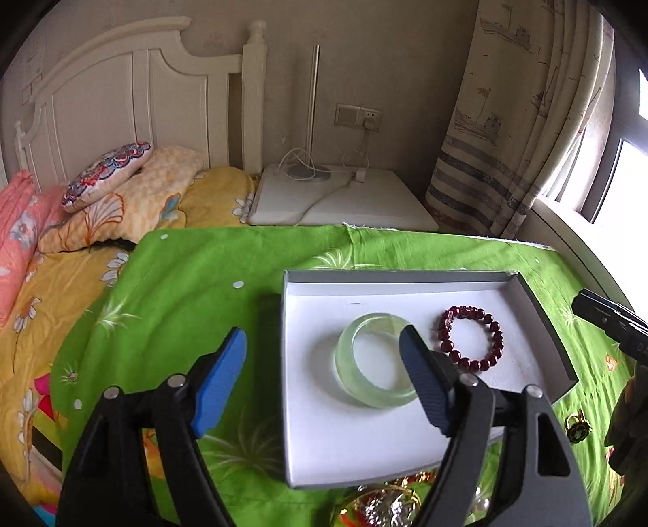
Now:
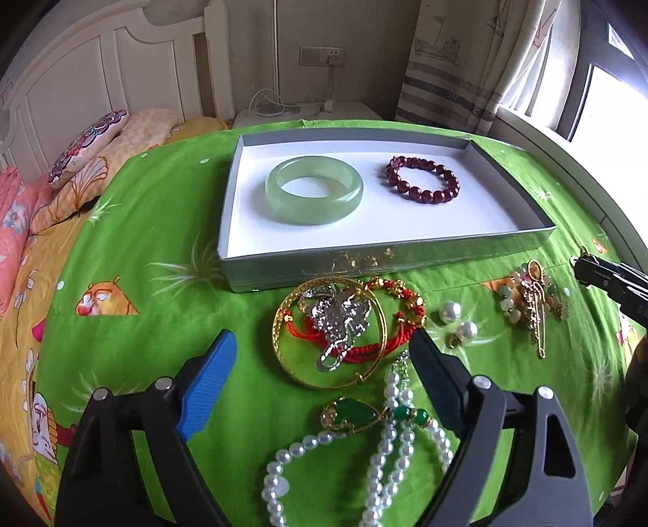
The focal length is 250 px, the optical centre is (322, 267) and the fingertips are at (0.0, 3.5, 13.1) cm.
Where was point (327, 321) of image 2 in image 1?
[377, 517]
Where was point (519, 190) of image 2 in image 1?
[552, 334]
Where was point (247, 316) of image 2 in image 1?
[305, 508]
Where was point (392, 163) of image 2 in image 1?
[445, 321]
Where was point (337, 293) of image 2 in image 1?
[389, 496]
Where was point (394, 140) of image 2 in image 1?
[447, 281]
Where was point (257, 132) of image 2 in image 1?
[306, 268]
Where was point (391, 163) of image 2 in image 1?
[444, 321]
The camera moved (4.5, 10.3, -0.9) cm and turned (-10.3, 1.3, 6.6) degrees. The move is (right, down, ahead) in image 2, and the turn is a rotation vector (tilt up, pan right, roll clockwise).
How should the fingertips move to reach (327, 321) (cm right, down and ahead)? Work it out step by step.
In image 1: (377, 517)
Lens distortion: too large to triangulate
Depth ≈ 12.6 cm
Right of the camera = (x − centre x) × depth / focal length = (327 − 322) × 12.6 / 250 = 0.3 cm
Down from the camera = (y − centre y) × depth / focal length = (321 − 267) × 12.6 / 250 = 2.7 cm
Offset = (right, down, depth) − fingertips = (0.3, 2.7, 12.6) − (0.0, 3.5, 13.1) = (0.3, -0.8, -0.5) cm
Between the fingers? yes
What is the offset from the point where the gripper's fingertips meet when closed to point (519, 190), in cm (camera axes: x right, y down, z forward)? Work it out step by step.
In image 1: (552, 334)
Lens distortion: too large to triangulate
Depth ≈ 20.2 cm
Right of the camera ≈ 21.7 cm
Down from the camera ≈ -8.5 cm
Offset = (right, down, depth) − fingertips = (21.7, -8.5, 20.2) − (0.0, 3.5, 13.1) = (21.7, -12.0, 7.1) cm
Between the fingers? no
